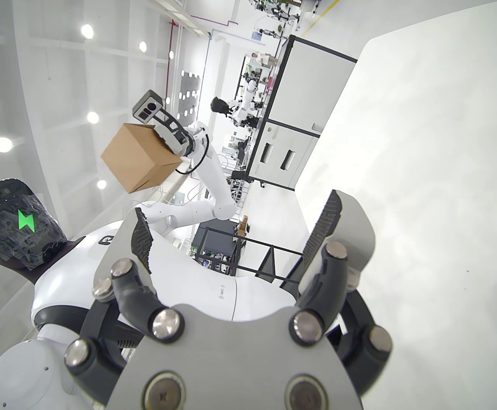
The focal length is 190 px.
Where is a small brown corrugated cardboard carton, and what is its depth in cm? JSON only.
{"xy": [137, 155], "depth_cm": 26.8}
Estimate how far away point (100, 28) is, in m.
3.534
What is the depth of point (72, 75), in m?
3.332
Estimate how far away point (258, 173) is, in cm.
117.9
